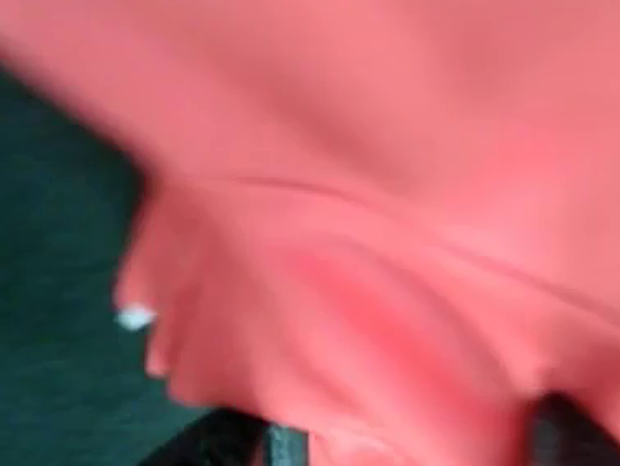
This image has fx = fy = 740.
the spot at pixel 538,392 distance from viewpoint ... 12.5 cm.
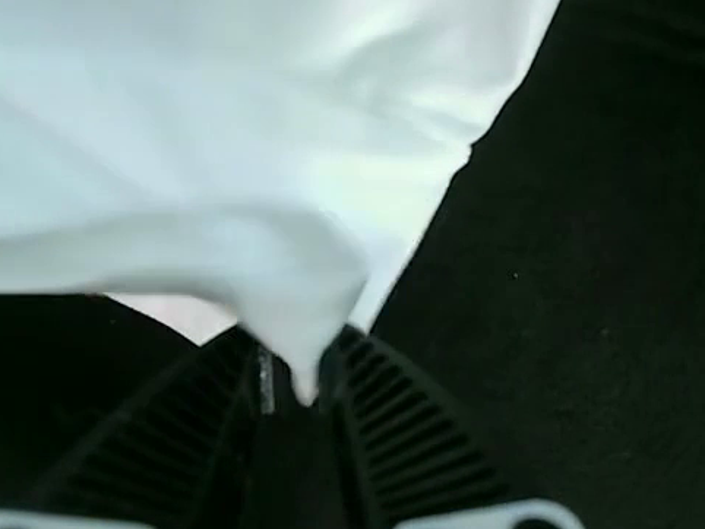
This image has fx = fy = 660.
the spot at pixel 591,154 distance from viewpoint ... 17.4 cm.
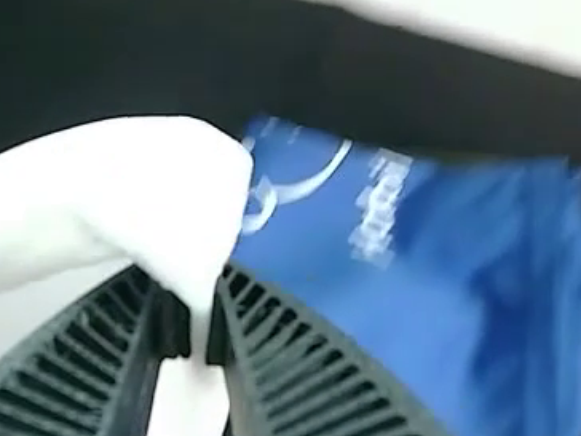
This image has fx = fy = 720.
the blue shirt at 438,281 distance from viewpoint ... 34.4 cm.
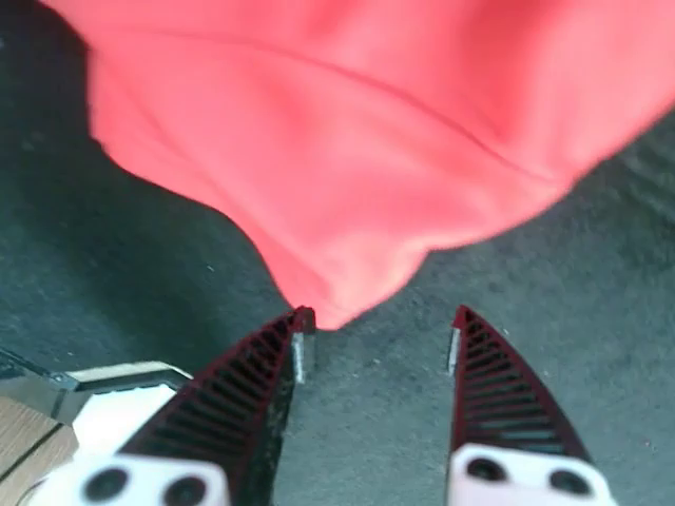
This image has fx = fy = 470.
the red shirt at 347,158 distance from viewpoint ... 15.3 cm.
